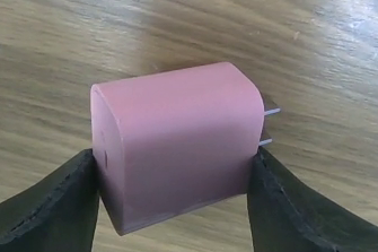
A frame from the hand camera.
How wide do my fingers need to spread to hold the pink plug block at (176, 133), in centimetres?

Approx. 5 centimeters

